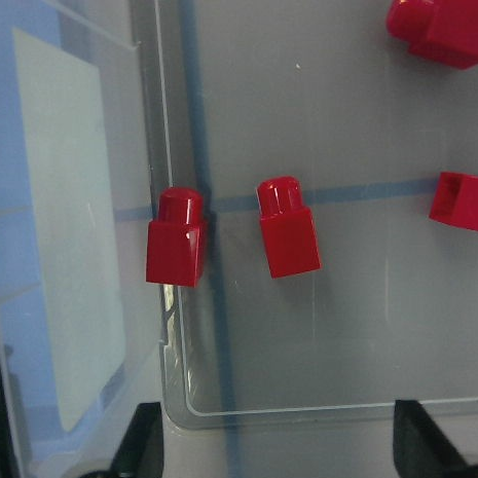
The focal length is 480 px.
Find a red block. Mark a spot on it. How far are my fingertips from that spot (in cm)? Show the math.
Where the fingertips would meet: at (276, 419), depth ≈ 16.0 cm
Red block: at (285, 221), depth ≈ 27.6 cm
Forward = object depth - fingertip depth = 27.6 - 16.0 = 11.6 cm
Right of the fingertips ≈ 1.4 cm
Down from the fingertips ≈ -7.3 cm
Distance = √(forward² + right² + down²) = √(11.6² + 1.4² + (-7.3)²) = 13.8 cm
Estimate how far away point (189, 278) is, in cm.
28.3
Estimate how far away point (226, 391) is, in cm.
33.7
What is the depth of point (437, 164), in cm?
30.7
